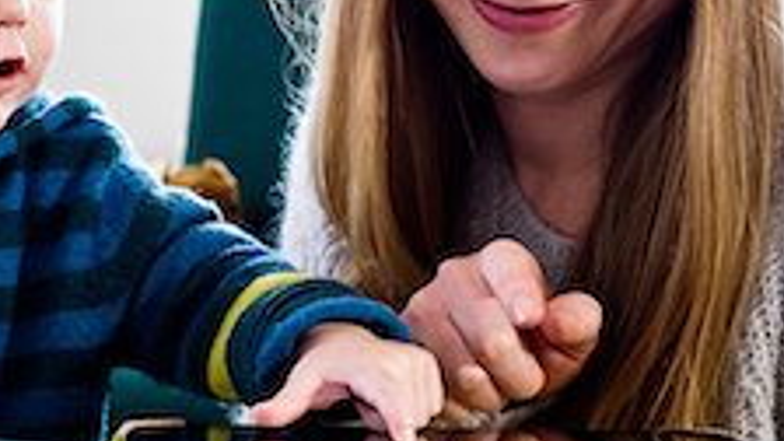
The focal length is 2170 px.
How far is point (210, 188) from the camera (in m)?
2.676
